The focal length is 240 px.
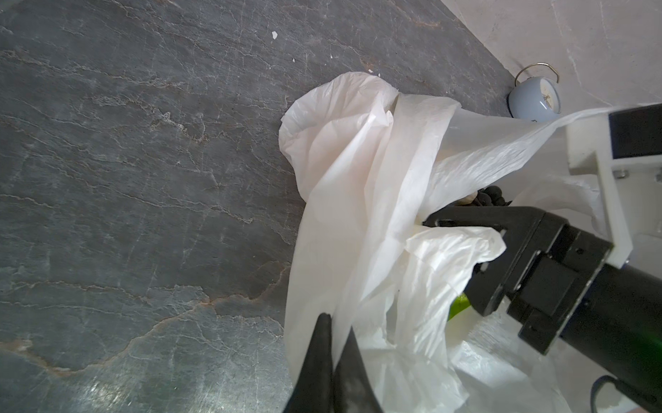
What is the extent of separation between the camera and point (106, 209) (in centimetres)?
17.7

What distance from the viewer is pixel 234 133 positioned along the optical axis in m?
0.226

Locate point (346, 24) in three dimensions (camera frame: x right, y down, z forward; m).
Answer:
(0.022, -0.237, 0.321)

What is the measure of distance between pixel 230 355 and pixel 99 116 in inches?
7.94

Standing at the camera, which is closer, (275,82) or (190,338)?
(190,338)

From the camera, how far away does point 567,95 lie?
1.686 feet

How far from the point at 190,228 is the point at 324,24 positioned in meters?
0.284

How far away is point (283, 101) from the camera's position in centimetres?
25.5

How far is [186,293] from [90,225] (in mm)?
79

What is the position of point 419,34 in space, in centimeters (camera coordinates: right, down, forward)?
(14.8, -27.1, 38.6)

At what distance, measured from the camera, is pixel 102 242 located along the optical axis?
6.80 inches

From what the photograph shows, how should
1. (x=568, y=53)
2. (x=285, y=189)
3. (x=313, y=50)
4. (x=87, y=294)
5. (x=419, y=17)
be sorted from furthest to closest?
(x=568, y=53)
(x=419, y=17)
(x=313, y=50)
(x=285, y=189)
(x=87, y=294)

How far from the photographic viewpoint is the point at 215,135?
0.718 feet

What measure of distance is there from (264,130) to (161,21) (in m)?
0.132

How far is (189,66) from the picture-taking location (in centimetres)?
22.2

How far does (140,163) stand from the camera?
191 mm

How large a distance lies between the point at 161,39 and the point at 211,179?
0.134m

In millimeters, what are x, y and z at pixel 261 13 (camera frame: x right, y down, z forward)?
(-81, -209, 267)

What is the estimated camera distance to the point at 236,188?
0.217 meters

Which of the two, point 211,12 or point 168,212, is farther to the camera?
point 211,12

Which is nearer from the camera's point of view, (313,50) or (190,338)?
(190,338)

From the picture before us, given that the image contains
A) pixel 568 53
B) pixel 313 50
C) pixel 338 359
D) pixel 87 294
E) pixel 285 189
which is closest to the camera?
pixel 338 359

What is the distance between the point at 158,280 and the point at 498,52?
26.59 inches
